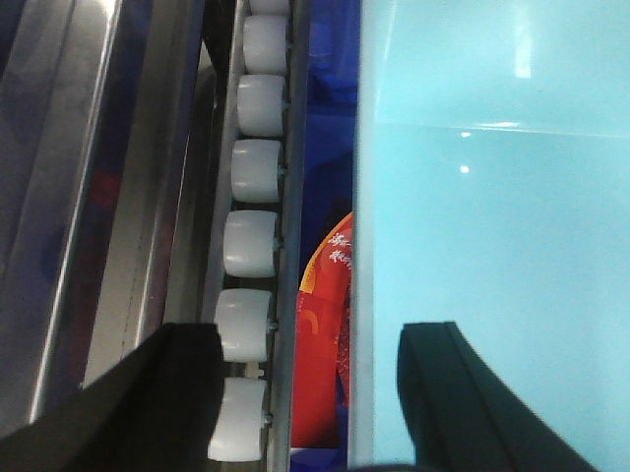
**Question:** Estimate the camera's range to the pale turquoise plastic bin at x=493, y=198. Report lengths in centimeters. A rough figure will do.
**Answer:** 23

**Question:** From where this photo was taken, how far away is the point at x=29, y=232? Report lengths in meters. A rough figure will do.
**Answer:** 0.21

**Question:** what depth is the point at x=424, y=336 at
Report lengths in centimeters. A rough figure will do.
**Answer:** 10

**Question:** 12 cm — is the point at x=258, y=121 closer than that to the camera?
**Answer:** no

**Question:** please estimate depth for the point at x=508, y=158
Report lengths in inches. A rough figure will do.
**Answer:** 9

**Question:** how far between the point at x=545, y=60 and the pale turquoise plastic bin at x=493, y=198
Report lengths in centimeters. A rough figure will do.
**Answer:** 8

